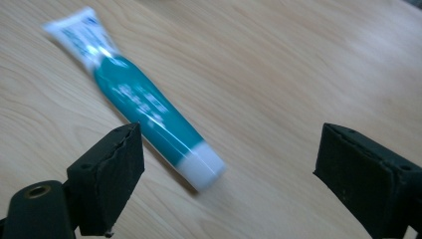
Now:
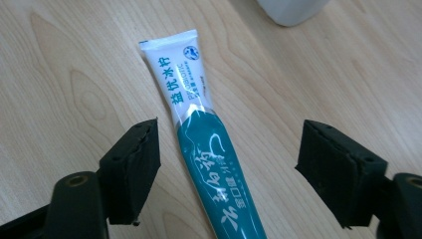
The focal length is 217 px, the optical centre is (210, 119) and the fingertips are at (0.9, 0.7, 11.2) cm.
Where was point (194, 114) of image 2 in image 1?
[104, 60]
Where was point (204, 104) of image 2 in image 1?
[111, 51]
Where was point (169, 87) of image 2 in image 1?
[76, 46]
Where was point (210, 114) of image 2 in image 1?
[118, 56]
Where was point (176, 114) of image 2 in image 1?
[88, 64]
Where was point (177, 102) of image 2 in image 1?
[86, 55]
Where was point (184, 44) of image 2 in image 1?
[82, 17]
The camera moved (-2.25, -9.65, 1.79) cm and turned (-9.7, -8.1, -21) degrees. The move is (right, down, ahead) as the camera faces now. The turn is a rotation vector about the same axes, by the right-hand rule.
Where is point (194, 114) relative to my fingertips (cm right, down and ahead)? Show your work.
Match in image 1: (104, 60)
Lens distortion: small
With the camera's turn undone = (104, 60) rotated by (9.7, 8.1, 21) degrees = (168, -7)
Shift in y = -7 − 114 = -121 px
Pixels from centre = -7 − 119 = -126 px
Depth = (focal length × move down − pixels from centre × move ahead) ÷ shift = (217 × (-9.65) − (-126) × 1.79) ÷ (-121) = (-2094.05 − (-225.54)) ÷ (-121) = -1868.51 ÷ (-121) = 15.4 cm
Right of the camera = (x − centre x) × depth ÷ focal length = (194 − 210) × 15.4 ÷ 217 = -1.1 cm
Down from the camera = (y − centre y) × depth ÷ focal length = (114 − 119) × 15.4 ÷ 217 = -0.4 cm
Offset = (right, down, depth) − fingertips = (-1.1, -0.4, 15.4) − (0.9, 0.7, 11.2) = (-2.0, -1.1, 4.2) cm
Between the fingers? no
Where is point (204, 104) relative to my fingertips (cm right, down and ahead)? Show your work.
Match in image 1: (111, 51)
Lens distortion: small
With the camera's turn undone = (111, 51) rotated by (9.7, 8.1, 21) degrees = (177, -15)
Shift in y = -15 − 104 = -119 px
Pixels from centre = -15 − 119 = -134 px
Depth = (focal length × move down − pixels from centre × move ahead) ÷ shift = (217 × (-9.65) − (-134) × 1.79) ÷ (-119) = (-2094.05 − (-239.86)) ÷ (-119) = -1854.19 ÷ (-119) = 15.6 cm
Right of the camera = (x − centre x) × depth ÷ focal length = (204 − 210) × 15.6 ÷ 217 = -0.4 cm
Down from the camera = (y − centre y) × depth ÷ focal length = (104 − 119) × 15.6 ÷ 217 = -1.1 cm
Offset = (right, down, depth) − fingertips = (-0.4, -1.1, 15.6) − (0.9, 0.7, 11.2) = (-1.3, -1.8, 4.4) cm
Between the fingers? no
